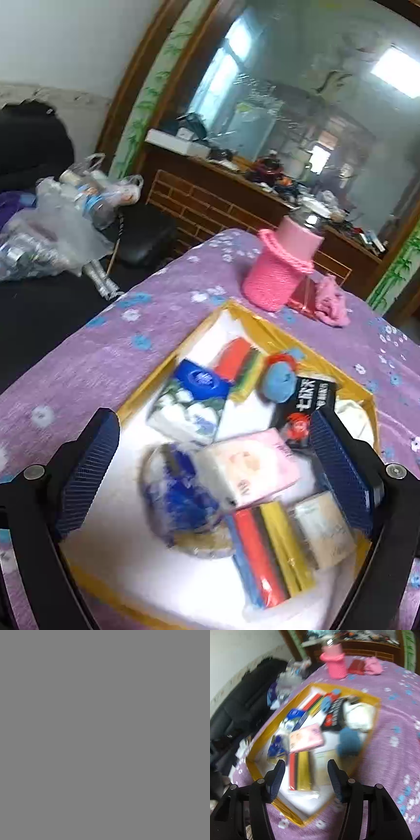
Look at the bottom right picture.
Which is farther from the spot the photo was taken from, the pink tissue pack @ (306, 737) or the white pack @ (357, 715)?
The pink tissue pack.
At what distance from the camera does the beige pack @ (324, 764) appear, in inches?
7.4 inches.
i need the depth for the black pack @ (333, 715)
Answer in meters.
0.207 meters.
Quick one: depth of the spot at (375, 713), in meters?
0.213 meters.
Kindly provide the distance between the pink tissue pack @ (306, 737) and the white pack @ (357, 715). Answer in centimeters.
11.5 centimeters.
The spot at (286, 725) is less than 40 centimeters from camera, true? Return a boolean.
True
